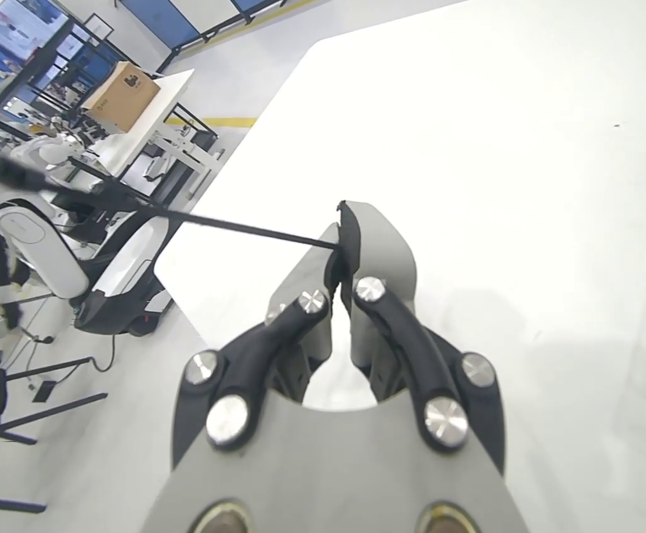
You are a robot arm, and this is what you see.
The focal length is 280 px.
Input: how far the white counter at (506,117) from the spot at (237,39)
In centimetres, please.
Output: About 432.7 cm
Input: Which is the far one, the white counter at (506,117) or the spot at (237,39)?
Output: The spot at (237,39)
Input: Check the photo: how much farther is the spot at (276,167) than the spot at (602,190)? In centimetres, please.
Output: About 27.7 cm
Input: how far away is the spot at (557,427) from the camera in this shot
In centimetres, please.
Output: About 16.8 cm
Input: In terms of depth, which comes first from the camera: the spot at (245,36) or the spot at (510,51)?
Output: The spot at (510,51)
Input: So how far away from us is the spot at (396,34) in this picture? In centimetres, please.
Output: About 37.6 cm
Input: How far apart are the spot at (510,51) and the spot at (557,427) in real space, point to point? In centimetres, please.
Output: About 35.3 cm
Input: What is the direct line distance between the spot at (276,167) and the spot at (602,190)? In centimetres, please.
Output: About 41.1 cm
